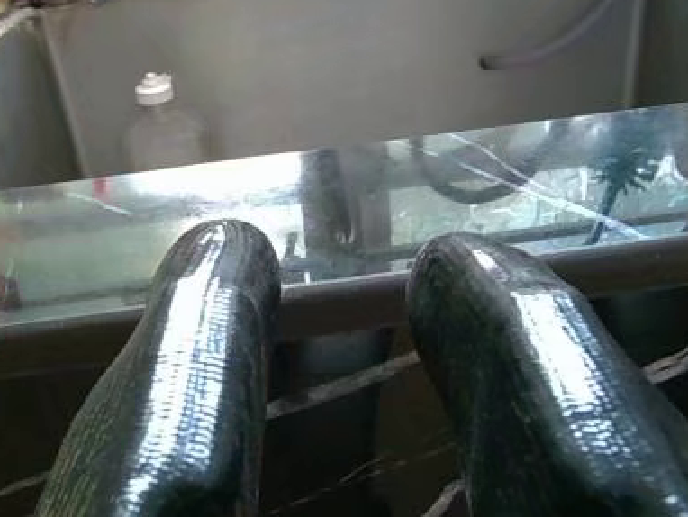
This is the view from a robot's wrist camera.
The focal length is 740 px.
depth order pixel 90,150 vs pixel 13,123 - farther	pixel 90,150
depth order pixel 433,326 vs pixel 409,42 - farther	pixel 409,42
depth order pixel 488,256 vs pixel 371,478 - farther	pixel 371,478
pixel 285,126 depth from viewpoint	651 mm
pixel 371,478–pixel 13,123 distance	420 mm
